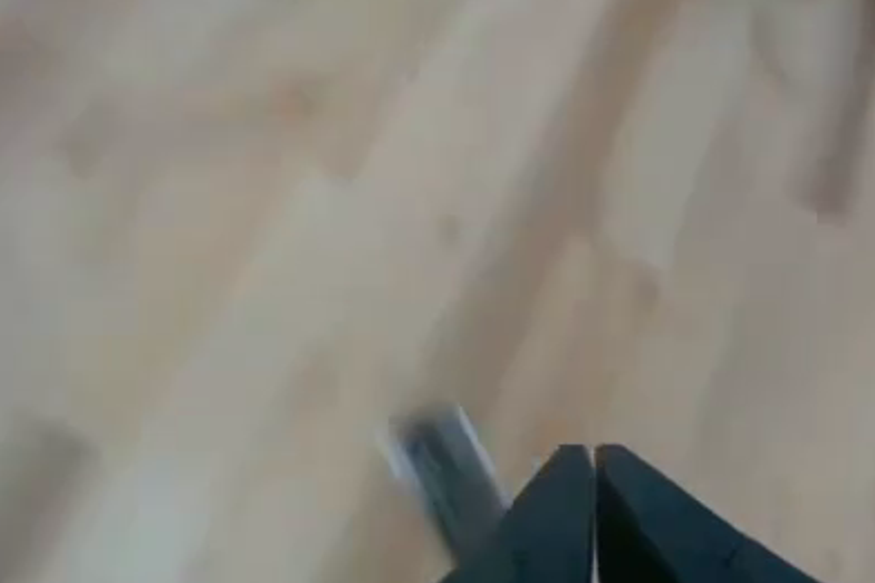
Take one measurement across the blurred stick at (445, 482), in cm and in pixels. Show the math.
Actual span ≈ 3.1 cm
Edges: (422, 497), (487, 458)
Span in pixels = sqrt((487 - 422)^2 + (497 - 458)^2) = 76 px
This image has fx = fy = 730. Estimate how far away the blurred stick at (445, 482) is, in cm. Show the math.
Distance from the camera = focal length * actual span / span in pixels = 730 * 3.1 / 76 = 29.8 cm
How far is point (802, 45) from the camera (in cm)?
43.3
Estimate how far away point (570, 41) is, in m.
0.392
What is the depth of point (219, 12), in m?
0.347
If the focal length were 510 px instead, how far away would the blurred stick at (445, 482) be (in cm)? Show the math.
Distance from the camera = focal length * actual span / span in pixels = 510 * 3.1 / 76 = 20.8 cm
